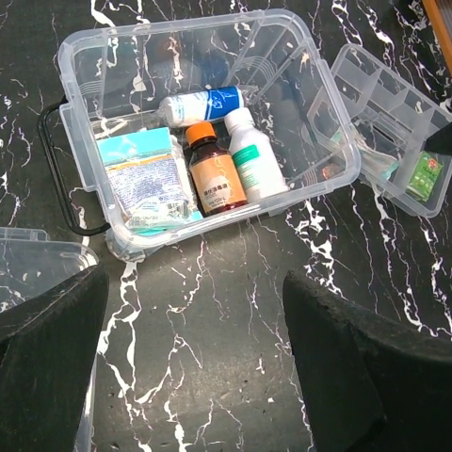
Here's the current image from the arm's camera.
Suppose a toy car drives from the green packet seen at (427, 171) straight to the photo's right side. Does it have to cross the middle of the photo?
no
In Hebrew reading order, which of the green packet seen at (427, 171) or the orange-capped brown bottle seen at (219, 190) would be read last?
the orange-capped brown bottle
